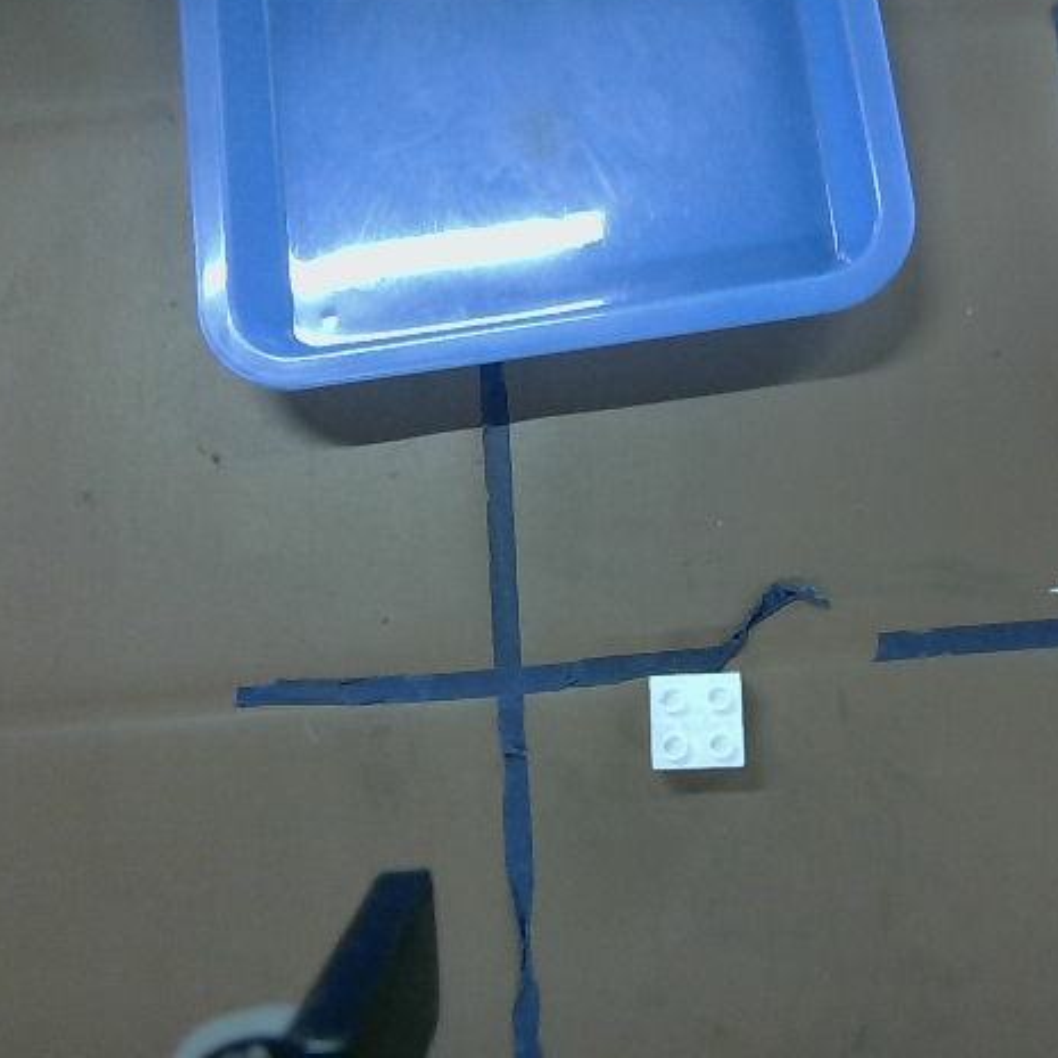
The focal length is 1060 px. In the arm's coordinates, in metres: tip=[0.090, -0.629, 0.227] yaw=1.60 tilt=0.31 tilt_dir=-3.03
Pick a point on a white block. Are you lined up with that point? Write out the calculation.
White block: pixel (697, 711)
Going straight down, the gripper lands at: (729, 797)
Offset right in the image ≈ -0.011 m
Offset up in the image ≈ 0.030 m
Image right, in the arm's axes = (cos(yaw), sin(yaw)) = (cos(1.60), sin(1.60)) = (-0.029, 1.000)
Image up, in the arm's axes = (-sin(yaw), cos(yaw)) = (-1.000, -0.029)
Move = offset right × image right + offset up × image up = -0.011 × (-0.029, 1.000) + 0.030 × (-1.000, -0.029) = (-0.030, -0.012) m
Goal = tip + move = (0.090, -0.629) + (-0.030, -0.012) = (0.060, -0.641) m
Distance to move = √((-0.030)² + (-0.012)²) = 0.032 m
Lined up (within 0.02 m)? 0.032 ≥ 0.02, so no
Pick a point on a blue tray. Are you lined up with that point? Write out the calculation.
Blue tray: pixel (458, 164)
Going straight down, the gripper lands at: (729, 797)
Offset right in the image ≈ -0.102 m
Offset up in the image ≈ 0.247 m
Image right, in the arm's axes = (cos(yaw), sin(yaw)) = (cos(1.60), sin(1.60)) = (-0.029, 1.000)
Image up, in the arm's axes = (-sin(yaw), cos(yaw)) = (-1.000, -0.029)
Move = offset right × image right + offset up × image up = -0.102 × (-0.029, 1.000) + 0.247 × (-1.000, -0.029) = (-0.244, -0.109) m
Goal = tip + move = (0.090, -0.629) + (-0.244, -0.109) = (-0.154, -0.738) m
Distance to move = √((-0.244)² + (-0.109)²) = 0.267 m
Lined up (within 0.02 m)? 0.267 ≥ 0.02, so no
